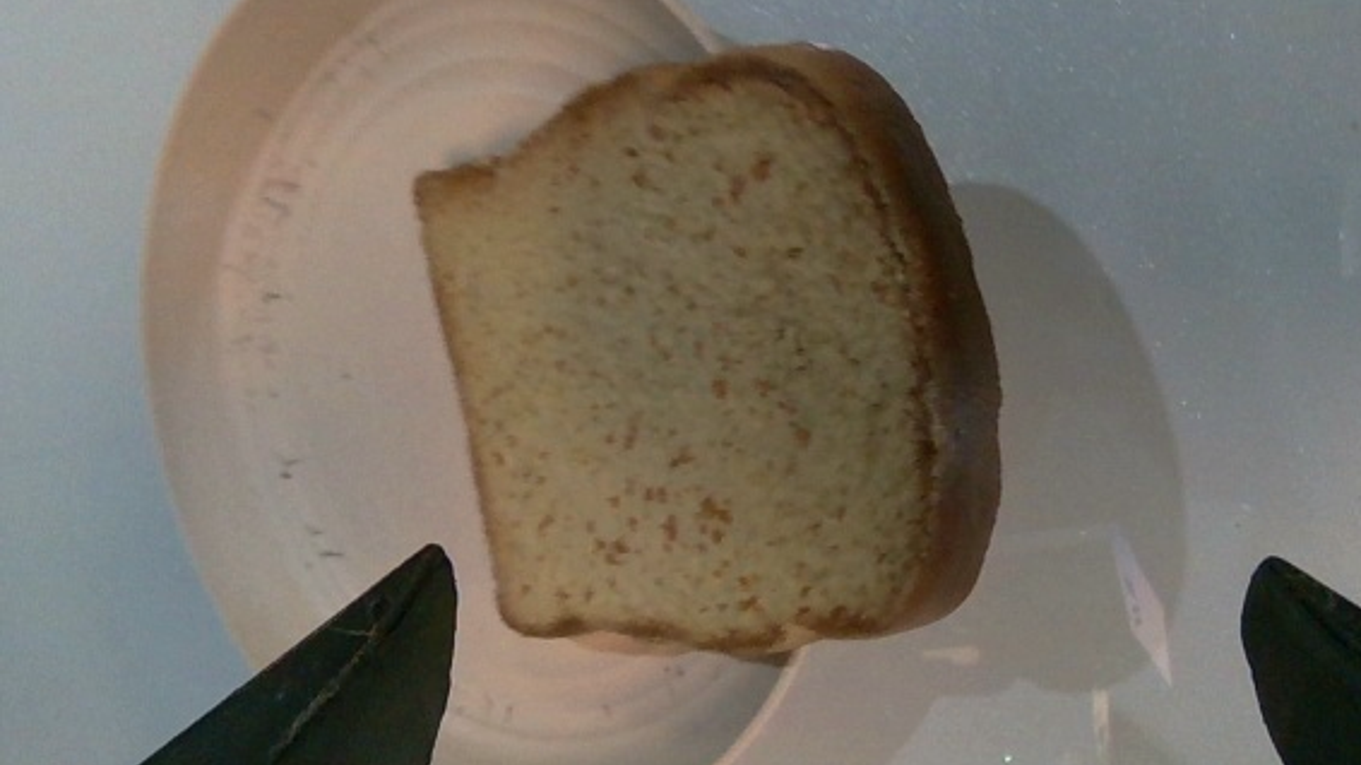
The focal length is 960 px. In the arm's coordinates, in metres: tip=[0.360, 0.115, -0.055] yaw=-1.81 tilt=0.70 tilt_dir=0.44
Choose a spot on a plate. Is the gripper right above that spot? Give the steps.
Plate: pixel (414, 37)
Spot straight below the gripper: (968, 526)
Offset right in the picture: about -0.156 m
Offset up in the picture: about 0.107 m
Picture right, in the arm's axes = (cos(yaw), sin(yaw)) = (cos(-1.81), sin(-1.81)) = (-0.237, -0.972)
Picture up, in the arm's axes = (-sin(yaw), cos(yaw)) = (0.972, -0.237)
Move = offset right * picture right + offset up * picture up = -0.156 * (-0.237, -0.972) + 0.107 * (0.972, -0.237) = (0.141, 0.126) m
Goal = tip + move = (0.360, 0.115) + (0.141, 0.126) = (0.501, 0.241) m
Length of the move = sqrt(0.141^2 + 0.126^2) = 0.189 m
Lined up (within 0.02 m)? 0.189 >= 0.02, so no
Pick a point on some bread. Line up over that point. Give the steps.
Bread: pixel (717, 337)
Spot straight below the gripper: (968, 526)
Offset right in the picture: about -0.046 m
Offset up in the picture: about 0.028 m
Picture right, in the arm's axes = (cos(yaw), sin(yaw)) = (cos(-1.81), sin(-1.81)) = (-0.237, -0.972)
Picture up, in the arm's axes = (-sin(yaw), cos(yaw)) = (0.972, -0.237)
Move = offset right * picture right + offset up * picture up = -0.046 * (-0.237, -0.972) + 0.028 * (0.972, -0.237) = (0.038, 0.038) m
Goal = tip + move = (0.360, 0.115) + (0.038, 0.038) = (0.398, 0.153) m
Length of the move = sqrt(0.038^2 + 0.038^2) = 0.054 m
Lined up before the move (within 0.02 m)? 0.054 >= 0.02, so no
